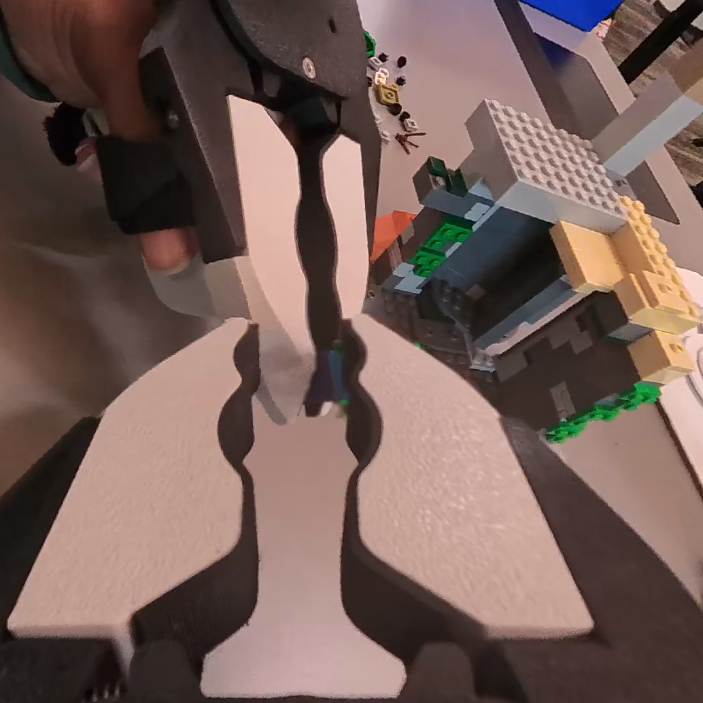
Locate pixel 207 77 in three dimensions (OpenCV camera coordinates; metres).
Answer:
(-0.036, -0.067, 0.132)

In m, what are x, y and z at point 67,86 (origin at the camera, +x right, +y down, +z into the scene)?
(-0.096, -0.089, 0.175)

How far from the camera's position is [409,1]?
0.507 metres

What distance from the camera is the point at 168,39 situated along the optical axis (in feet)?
0.403

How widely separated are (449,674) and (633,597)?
0.026 metres

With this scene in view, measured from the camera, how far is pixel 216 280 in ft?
0.476

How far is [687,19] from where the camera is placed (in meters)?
2.222

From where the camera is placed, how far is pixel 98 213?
0.746 ft

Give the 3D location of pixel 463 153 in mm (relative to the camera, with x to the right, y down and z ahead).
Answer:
(78, -144, 413)

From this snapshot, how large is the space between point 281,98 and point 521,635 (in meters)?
0.156

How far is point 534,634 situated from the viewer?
64mm

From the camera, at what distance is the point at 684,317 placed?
0.736ft

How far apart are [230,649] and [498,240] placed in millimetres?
211

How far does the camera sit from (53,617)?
2.37 inches

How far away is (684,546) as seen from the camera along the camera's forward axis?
314 millimetres
